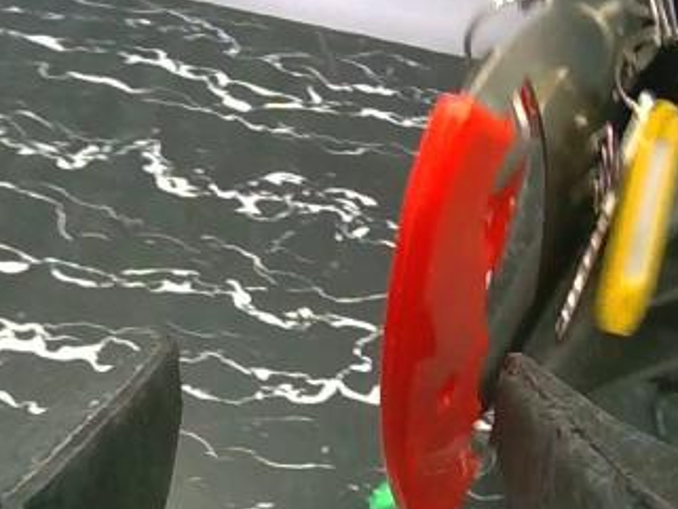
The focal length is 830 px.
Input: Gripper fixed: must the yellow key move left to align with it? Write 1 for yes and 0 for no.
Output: 1
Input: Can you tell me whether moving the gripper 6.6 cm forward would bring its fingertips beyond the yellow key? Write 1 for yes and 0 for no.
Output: 1
